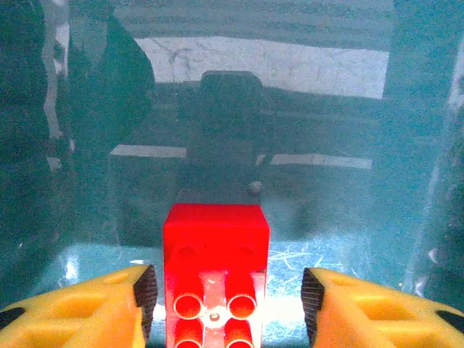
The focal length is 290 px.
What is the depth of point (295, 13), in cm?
8.8
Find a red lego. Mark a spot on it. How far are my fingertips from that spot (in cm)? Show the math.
Where the fingertips would meet: pixel (229, 280), depth ≈ 9.4 cm
Red lego: pixel (214, 243), depth ≈ 8.6 cm
Ahead = object depth − fingertip depth = 8.6 − 9.4 = -0.8 cm
Right of the fingertips ≈ -0.5 cm
Down from the fingertips ≈ -1.4 cm
Total distance = √(ahead² + right² + down²) = √((-0.8)² + (-0.5)² + (-1.4)²) = 1.7 cm
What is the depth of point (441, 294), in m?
0.103
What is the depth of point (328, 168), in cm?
10.0
